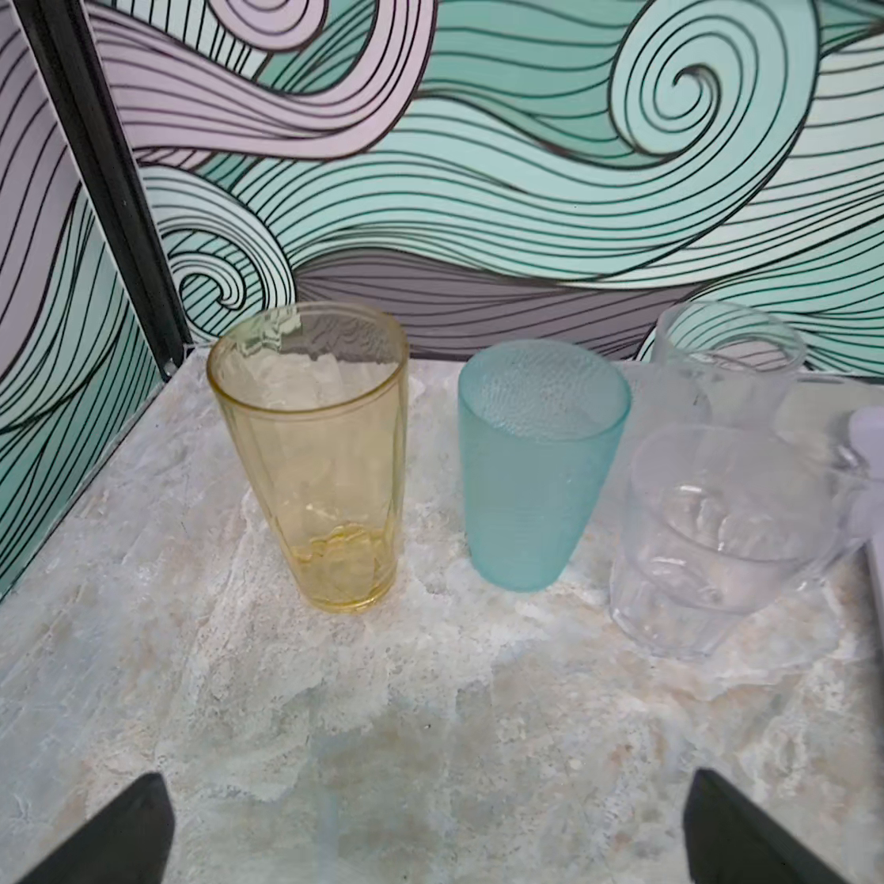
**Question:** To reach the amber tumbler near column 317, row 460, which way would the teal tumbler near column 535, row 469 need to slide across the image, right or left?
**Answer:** left

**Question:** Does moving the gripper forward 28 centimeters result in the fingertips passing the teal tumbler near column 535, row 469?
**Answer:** yes

